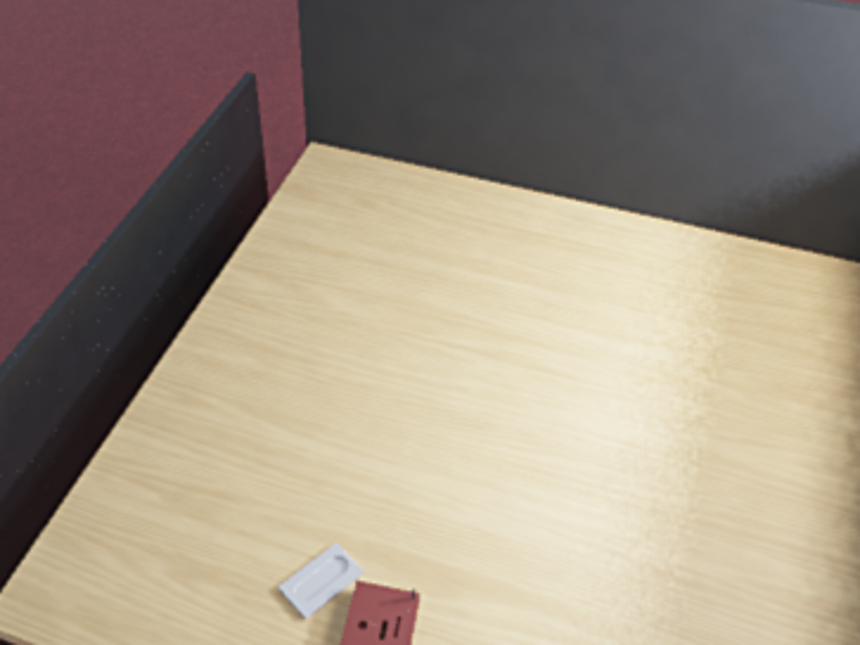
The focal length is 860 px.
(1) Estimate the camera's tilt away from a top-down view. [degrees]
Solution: 44°
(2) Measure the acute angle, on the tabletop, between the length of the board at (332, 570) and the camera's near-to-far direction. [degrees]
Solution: 42°
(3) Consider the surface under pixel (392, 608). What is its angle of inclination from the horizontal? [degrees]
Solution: 2°
